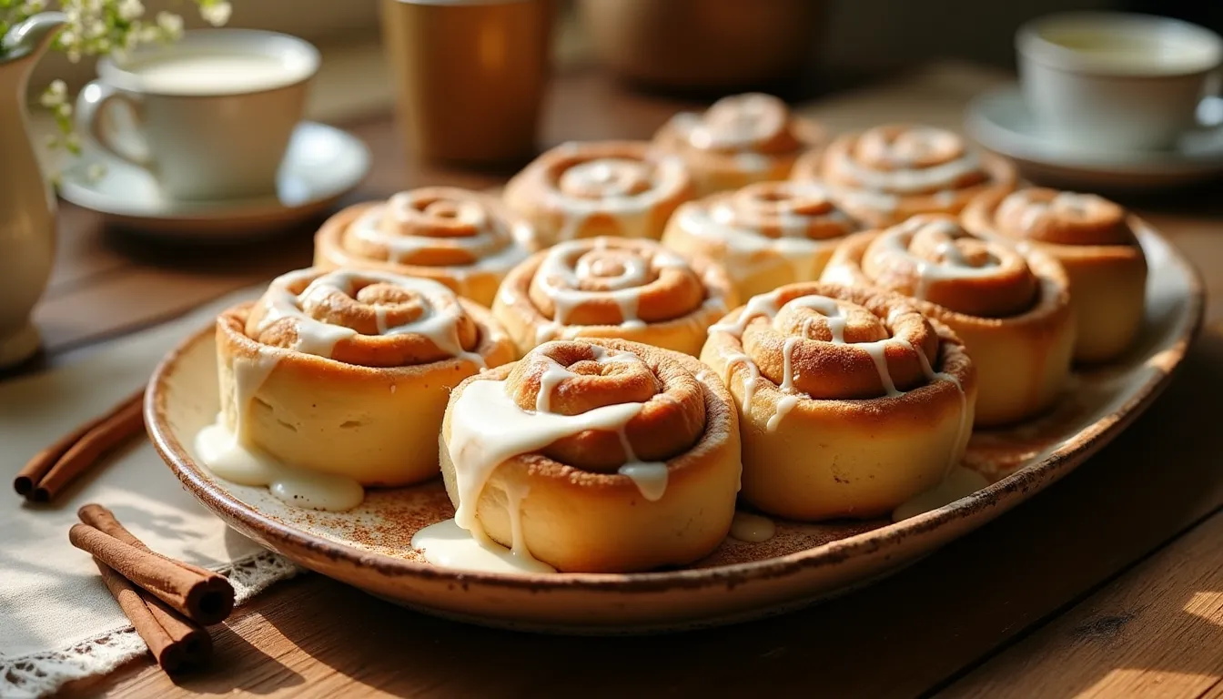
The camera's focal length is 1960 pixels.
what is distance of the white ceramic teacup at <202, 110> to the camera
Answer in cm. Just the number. 85.9
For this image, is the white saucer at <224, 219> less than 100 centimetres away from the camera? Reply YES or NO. YES
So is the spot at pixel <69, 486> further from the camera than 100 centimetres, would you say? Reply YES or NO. NO
